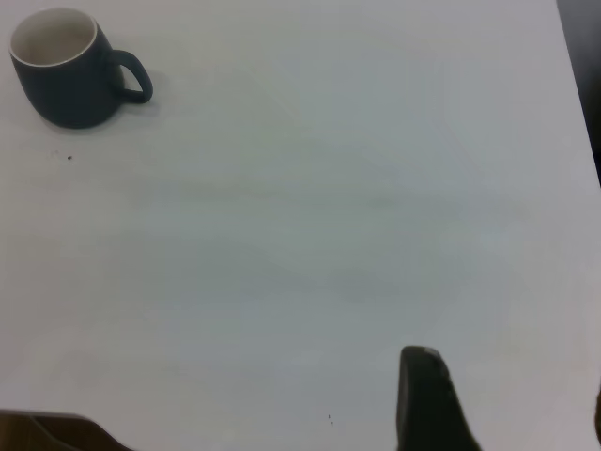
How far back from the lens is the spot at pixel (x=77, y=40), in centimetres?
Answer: about 55 cm
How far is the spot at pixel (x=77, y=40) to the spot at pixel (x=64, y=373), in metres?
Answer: about 0.31 m
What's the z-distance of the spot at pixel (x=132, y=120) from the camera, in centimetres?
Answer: about 59 cm
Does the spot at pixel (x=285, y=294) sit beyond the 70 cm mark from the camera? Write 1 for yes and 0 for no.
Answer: 0
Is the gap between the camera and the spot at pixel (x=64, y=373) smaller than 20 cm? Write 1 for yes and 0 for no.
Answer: 0
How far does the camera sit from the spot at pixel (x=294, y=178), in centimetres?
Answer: about 56 cm
